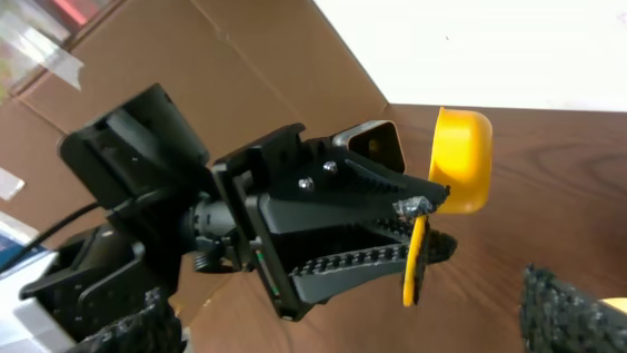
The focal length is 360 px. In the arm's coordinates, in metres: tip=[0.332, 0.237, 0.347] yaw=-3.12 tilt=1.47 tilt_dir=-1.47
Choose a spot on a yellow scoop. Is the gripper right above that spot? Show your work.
Yellow scoop: pixel (461, 157)
Where the gripper would land: below the image
Gap right in the image ≈ 0.048 m
Gap up in the image ≈ 0.099 m
Image right, in the arm's axes = (cos(yaw), sin(yaw)) = (cos(-3.12), sin(-3.12)) = (-1.000, -0.022)
Image up, in the arm's axes = (-sin(yaw), cos(yaw)) = (0.022, -1.000)
Move = gap right × image right + gap up × image up = 0.048 × (-1.000, -0.022) + 0.099 × (0.022, -1.000) = (-0.046, -0.100) m
New position = tip + move = (0.332, 0.237) + (-0.046, -0.100) = (0.286, 0.137) m
Distance to move = √((-0.046)² + (-0.100)²) = 0.110 m
Lined up (within 0.02 m)? 0.110 ≥ 0.02, so no
